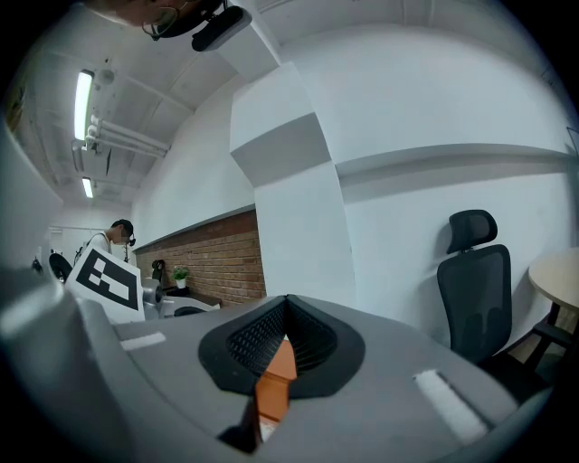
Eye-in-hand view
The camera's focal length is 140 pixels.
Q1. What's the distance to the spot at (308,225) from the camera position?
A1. 56.2 centimeters.

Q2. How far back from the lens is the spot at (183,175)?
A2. 118.1 centimeters.

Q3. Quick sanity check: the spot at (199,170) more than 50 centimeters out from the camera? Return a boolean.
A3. True

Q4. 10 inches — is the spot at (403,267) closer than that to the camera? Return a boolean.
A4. False

